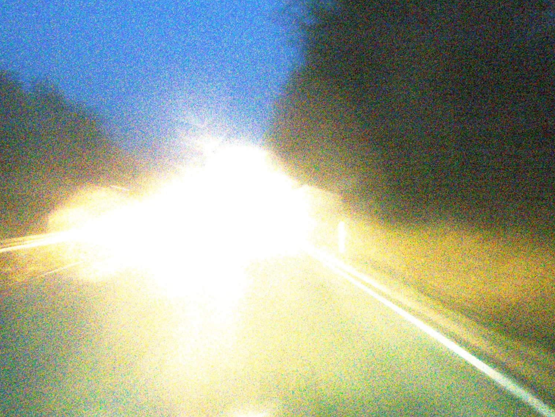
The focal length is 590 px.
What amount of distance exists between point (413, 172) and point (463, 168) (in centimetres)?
345

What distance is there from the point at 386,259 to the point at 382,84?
12847 millimetres

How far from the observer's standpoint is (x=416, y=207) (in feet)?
70.7

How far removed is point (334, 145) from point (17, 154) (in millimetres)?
31765

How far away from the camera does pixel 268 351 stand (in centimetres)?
665

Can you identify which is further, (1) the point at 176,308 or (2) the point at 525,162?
(2) the point at 525,162

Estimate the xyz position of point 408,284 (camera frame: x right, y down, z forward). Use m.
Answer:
(2.46, 1.35, 11.18)

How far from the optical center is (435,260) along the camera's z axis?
47.6ft

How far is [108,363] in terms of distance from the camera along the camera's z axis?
5937 mm

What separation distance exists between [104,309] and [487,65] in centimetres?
1343

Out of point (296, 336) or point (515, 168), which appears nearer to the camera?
point (296, 336)

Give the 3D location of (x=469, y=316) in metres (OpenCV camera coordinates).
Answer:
(2.61, 1.40, 8.08)

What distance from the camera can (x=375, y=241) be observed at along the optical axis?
20.6 m

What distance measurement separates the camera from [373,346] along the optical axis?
22.2 ft

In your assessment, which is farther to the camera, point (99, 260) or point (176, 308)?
point (99, 260)

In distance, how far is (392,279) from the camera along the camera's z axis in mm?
11895

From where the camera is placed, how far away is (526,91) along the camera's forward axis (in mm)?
13731

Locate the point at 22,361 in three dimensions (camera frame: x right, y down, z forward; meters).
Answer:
(-2.54, 1.45, 5.93)

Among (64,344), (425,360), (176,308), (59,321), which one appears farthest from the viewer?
(176,308)

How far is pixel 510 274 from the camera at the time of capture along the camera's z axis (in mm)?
10588

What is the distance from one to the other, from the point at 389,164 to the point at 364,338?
2541 cm

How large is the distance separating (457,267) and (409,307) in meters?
4.25

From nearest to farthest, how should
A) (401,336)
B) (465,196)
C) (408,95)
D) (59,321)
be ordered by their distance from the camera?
(401,336) → (59,321) → (465,196) → (408,95)
